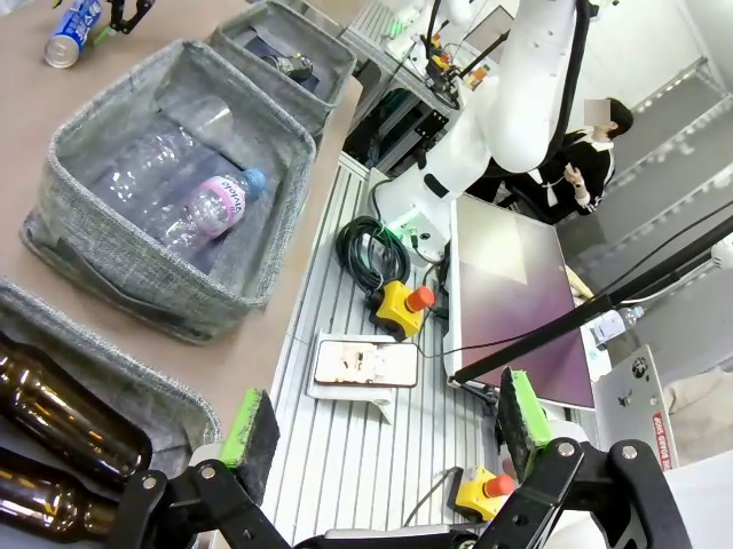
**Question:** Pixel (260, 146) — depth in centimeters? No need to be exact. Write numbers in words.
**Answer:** Fifty centimetres

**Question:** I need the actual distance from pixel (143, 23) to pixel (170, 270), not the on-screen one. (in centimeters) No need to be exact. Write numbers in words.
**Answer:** Fifty-two centimetres

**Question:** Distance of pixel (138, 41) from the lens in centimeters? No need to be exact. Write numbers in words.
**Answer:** Forty-nine centimetres

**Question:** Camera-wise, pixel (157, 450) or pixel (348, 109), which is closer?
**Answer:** Pixel (157, 450)

